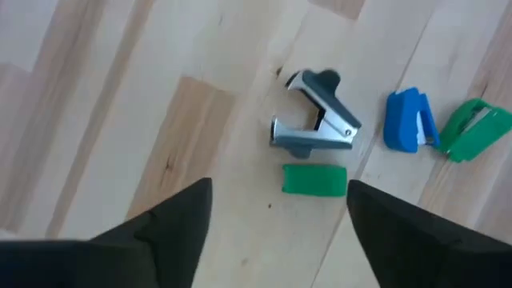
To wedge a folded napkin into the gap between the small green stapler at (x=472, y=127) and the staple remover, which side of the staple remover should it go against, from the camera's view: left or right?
right
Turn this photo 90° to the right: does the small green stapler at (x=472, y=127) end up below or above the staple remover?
below
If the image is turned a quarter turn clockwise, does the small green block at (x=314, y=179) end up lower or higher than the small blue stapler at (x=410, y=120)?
higher
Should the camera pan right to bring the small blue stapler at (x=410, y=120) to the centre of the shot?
yes
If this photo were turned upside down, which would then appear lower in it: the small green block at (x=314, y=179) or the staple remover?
the staple remover
